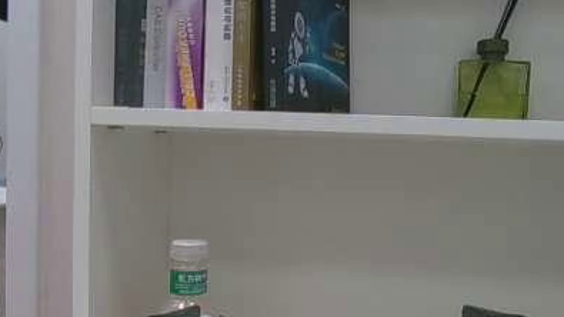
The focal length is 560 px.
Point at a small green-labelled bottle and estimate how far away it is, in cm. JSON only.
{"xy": [493, 83], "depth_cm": 72.7}
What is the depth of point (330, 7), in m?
0.722
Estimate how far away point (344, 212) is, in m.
0.797
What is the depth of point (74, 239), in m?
0.591
